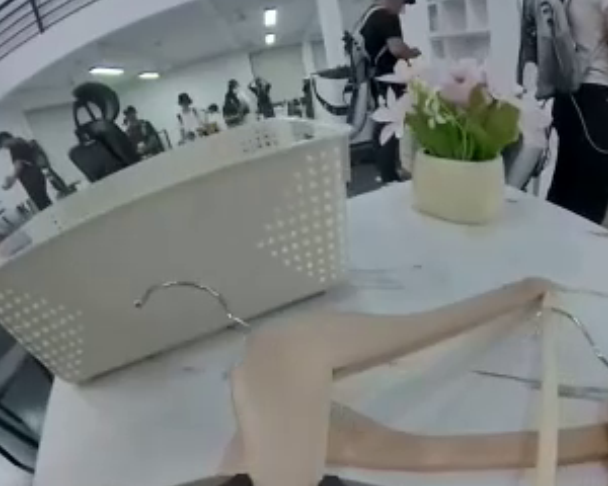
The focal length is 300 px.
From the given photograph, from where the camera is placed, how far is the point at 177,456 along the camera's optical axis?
0.169 m

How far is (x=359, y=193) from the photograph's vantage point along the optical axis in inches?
108.26

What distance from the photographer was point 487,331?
0.740ft

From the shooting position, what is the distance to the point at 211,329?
0.272m

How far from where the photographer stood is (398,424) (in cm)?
16.9

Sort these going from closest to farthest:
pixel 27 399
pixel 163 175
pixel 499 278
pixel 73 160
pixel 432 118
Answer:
pixel 499 278 < pixel 432 118 < pixel 163 175 < pixel 27 399 < pixel 73 160

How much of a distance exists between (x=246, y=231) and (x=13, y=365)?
1.154m

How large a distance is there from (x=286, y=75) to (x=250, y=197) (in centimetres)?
485.3

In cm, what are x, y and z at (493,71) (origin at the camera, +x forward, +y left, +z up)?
(32.3, -21.4, 20.8)

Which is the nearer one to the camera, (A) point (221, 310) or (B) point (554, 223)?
(A) point (221, 310)

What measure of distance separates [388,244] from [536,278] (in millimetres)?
167

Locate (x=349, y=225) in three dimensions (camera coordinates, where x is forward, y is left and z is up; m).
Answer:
(0.428, -0.062, 0.025)

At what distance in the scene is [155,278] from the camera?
22.9cm

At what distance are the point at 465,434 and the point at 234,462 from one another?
14.9 centimetres

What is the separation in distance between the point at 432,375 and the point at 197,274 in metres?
0.199

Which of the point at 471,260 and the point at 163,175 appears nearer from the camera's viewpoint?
the point at 471,260

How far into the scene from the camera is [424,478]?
13.3cm

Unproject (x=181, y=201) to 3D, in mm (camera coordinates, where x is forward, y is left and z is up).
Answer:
(211, 85, 32)

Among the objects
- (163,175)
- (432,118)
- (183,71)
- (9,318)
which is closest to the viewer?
(9,318)

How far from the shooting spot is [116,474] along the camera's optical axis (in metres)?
0.158

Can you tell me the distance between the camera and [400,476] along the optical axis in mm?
137

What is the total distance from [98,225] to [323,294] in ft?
0.679

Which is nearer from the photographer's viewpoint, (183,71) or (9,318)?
(9,318)
